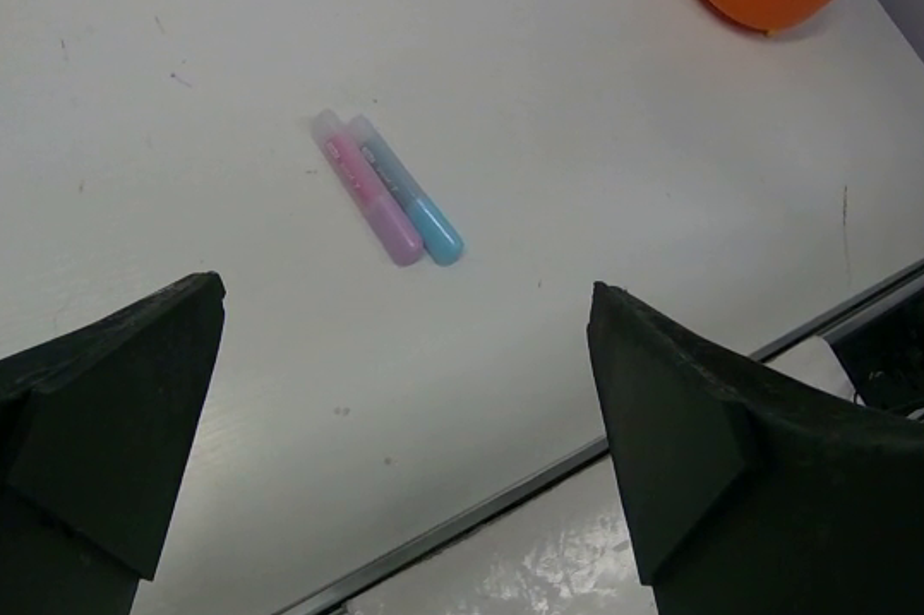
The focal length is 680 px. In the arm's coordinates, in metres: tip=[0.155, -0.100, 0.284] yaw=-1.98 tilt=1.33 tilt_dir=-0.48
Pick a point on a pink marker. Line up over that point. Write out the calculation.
Pink marker: at (367, 189)
Going straight down, the gripper lands at: (282, 441)
Gap right in the image ~ 0.037 m
Gap up in the image ~ 0.160 m
Image right, in the arm's axes = (cos(yaw), sin(yaw)) = (cos(-1.98), sin(-1.98)) = (-0.398, -0.917)
Image up, in the arm's axes = (-sin(yaw), cos(yaw)) = (0.917, -0.398)
Move = gap right * image right + gap up * image up = 0.037 * (-0.398, -0.917) + 0.160 * (0.917, -0.398) = (0.132, -0.098) m
Goal = tip + move = (0.155, -0.100) + (0.132, -0.098) = (0.287, -0.198) m
Distance to move = sqrt(0.132**2 + (-0.098)**2) = 0.164 m
Lined up already (within 0.02 m)? 0.164 >= 0.02, so no
